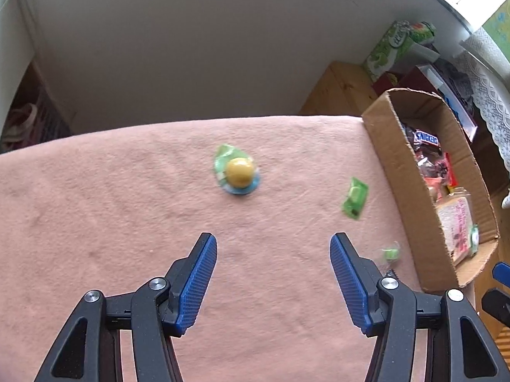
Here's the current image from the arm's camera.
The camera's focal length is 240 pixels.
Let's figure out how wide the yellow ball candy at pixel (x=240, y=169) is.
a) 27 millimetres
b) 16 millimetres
a) 27 millimetres

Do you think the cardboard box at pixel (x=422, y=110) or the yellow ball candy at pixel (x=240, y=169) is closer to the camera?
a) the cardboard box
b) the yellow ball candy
b) the yellow ball candy

